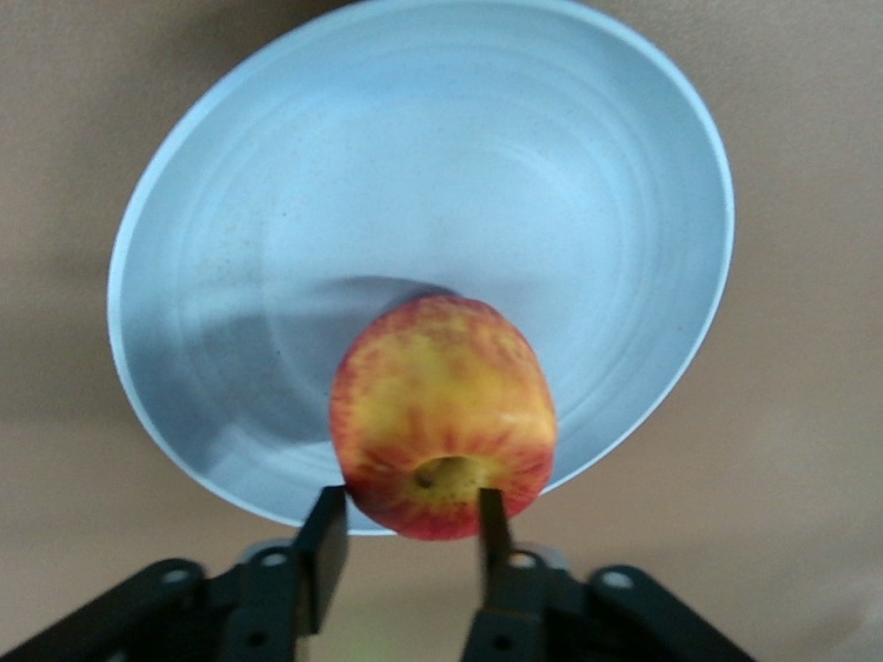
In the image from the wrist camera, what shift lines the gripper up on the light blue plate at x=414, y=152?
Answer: 0 centimeters right, 12 centimeters up.
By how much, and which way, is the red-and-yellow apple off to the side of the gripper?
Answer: 1 centimeter right.
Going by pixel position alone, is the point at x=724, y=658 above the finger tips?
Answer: No.
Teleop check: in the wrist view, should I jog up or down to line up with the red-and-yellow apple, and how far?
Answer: 4 centimeters up.
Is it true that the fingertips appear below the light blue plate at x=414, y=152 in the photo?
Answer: Yes.
